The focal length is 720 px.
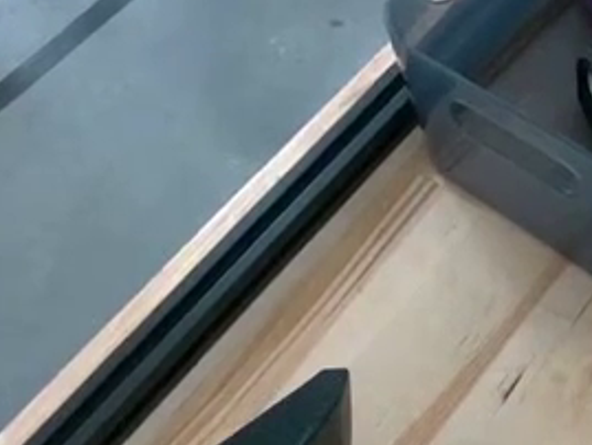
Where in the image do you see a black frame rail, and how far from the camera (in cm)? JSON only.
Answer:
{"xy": [256, 221], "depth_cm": 31.0}

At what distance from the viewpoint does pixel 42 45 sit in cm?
183.1

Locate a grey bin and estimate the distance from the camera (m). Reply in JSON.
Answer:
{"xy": [575, 188], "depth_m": 0.230}

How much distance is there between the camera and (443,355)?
27.1cm

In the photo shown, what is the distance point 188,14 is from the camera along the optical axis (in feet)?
5.787

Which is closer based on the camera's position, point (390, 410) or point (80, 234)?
point (390, 410)

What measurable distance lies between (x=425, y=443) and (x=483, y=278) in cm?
7.2

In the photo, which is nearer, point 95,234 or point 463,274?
point 463,274

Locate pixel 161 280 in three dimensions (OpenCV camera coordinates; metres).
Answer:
(-0.055, 0.025, 0.315)

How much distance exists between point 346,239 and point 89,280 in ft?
3.895

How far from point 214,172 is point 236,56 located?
31.6cm

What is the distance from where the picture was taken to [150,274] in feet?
4.534

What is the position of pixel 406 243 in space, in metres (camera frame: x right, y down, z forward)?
(0.048, 0.009, 0.302)

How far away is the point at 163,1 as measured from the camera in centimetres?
181.1

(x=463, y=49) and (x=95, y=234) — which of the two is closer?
(x=463, y=49)

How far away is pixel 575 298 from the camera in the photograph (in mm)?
269

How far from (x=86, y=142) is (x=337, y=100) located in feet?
4.447

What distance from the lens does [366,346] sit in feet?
0.925

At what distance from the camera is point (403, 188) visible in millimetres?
317
